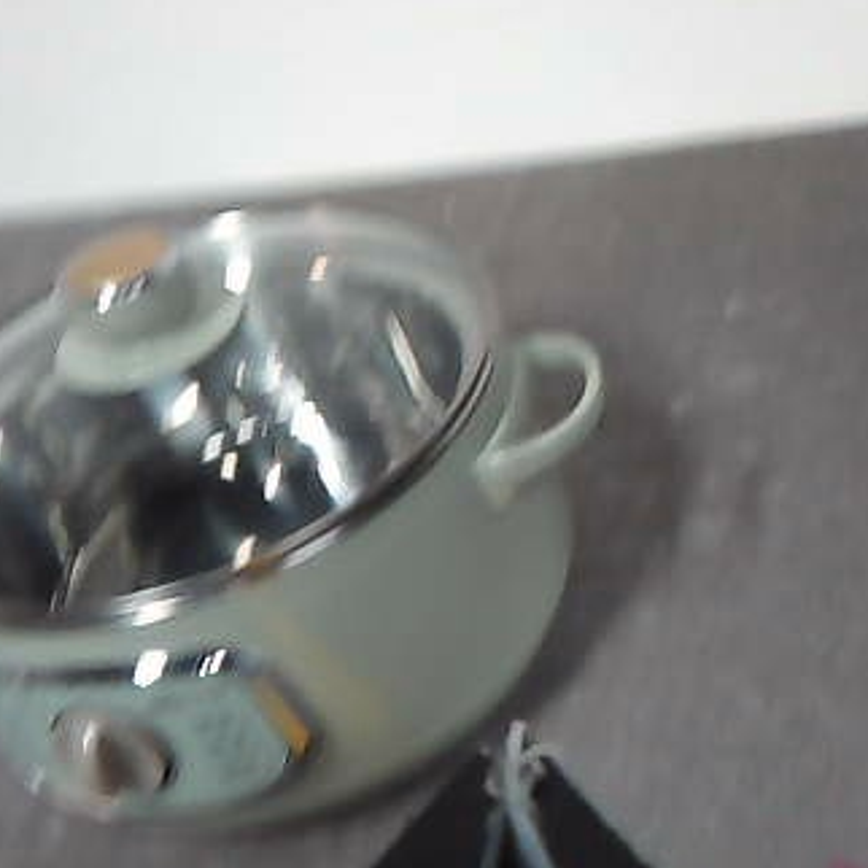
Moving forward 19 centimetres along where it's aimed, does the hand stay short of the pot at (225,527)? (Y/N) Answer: Y.
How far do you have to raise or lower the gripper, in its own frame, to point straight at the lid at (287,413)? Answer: Down: 6.4 centimetres.
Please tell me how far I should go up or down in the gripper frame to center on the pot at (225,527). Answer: Down: 11.8 centimetres.
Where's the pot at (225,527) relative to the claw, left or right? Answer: Left.
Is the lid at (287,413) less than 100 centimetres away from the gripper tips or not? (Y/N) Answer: Y.
